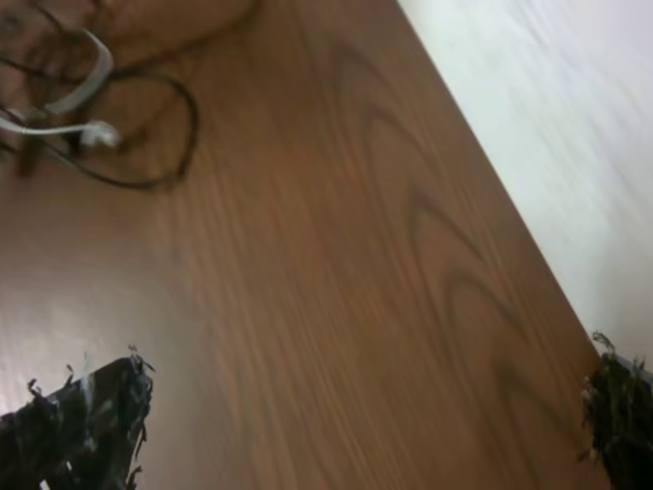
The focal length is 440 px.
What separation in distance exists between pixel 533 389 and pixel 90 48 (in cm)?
57.9

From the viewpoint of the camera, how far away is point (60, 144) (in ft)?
1.473

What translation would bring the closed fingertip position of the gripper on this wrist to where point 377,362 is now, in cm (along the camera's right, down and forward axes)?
(4.2, 7.7, 32.1)

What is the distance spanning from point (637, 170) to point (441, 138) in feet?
0.703

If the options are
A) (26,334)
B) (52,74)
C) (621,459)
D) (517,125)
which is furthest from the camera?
(52,74)

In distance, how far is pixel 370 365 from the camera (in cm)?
41.5

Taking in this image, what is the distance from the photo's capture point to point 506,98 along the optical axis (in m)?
0.431

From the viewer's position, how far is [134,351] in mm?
399

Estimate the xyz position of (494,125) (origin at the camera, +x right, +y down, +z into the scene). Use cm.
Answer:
(18.2, -12.9, 46.4)

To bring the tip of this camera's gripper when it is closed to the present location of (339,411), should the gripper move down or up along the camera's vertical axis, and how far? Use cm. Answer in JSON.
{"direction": "down", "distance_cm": 11.7}

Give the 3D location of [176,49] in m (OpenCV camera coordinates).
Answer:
(-0.164, -0.214, 0.494)

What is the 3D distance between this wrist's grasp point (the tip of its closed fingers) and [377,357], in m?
0.333

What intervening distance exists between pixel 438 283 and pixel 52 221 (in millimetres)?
374

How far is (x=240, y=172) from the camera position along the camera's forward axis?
45.9 centimetres

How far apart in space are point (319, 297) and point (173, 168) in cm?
19.5

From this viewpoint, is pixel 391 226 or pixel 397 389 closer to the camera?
pixel 397 389

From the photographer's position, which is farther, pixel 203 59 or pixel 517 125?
pixel 203 59

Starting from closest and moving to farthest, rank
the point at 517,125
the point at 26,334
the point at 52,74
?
1. the point at 26,334
2. the point at 517,125
3. the point at 52,74

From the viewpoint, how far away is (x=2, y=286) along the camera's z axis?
406 mm

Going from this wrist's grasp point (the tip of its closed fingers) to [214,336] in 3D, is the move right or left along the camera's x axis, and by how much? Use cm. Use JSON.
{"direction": "left", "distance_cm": 10.8}

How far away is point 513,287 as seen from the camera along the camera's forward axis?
451mm

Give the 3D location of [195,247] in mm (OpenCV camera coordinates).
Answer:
(-124, 2, 432)

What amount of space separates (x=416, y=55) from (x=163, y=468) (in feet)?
1.662

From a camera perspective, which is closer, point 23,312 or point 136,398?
point 136,398

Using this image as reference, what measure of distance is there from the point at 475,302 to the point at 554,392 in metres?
0.117

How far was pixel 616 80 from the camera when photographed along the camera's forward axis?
0.314 meters

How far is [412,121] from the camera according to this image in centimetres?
49.9
